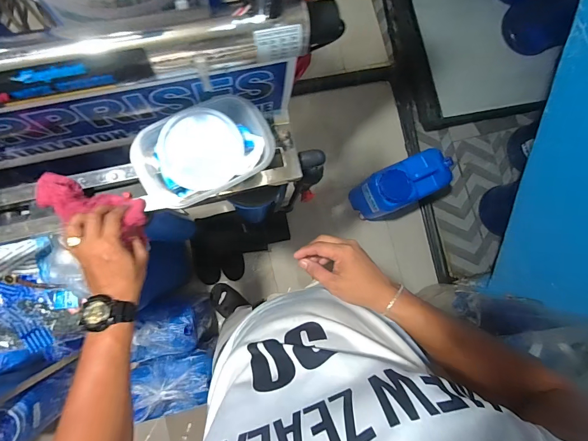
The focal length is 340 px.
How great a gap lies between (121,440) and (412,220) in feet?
5.020

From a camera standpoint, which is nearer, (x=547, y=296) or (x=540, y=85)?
(x=547, y=296)

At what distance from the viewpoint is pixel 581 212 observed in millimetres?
975

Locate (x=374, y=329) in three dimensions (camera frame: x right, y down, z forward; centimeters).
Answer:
(11.3, 15.4, 47.3)

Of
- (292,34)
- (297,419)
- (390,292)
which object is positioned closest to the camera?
(297,419)

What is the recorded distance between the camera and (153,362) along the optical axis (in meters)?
1.149

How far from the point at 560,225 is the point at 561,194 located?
99mm

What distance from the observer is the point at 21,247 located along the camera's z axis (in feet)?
2.258

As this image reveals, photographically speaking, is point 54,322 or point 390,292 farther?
point 54,322

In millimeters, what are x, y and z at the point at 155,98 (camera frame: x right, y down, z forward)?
(-181, -160, 440)

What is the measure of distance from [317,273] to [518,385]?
28.2cm

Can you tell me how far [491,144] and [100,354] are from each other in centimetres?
200.5

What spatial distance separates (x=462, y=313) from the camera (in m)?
1.232

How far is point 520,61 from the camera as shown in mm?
1659

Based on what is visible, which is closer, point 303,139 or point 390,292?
point 390,292

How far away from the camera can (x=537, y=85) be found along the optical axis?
161.7 centimetres

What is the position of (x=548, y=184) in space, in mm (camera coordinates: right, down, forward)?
(821, -117, 1082)

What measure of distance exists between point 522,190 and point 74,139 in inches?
52.09

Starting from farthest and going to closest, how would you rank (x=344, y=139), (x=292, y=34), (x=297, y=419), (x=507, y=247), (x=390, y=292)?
(x=344, y=139), (x=507, y=247), (x=390, y=292), (x=292, y=34), (x=297, y=419)

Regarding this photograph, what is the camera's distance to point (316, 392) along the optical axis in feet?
1.075

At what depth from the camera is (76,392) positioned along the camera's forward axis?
42.3 cm

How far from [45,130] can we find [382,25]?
1.779 meters

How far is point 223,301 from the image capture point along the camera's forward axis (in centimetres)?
148.6
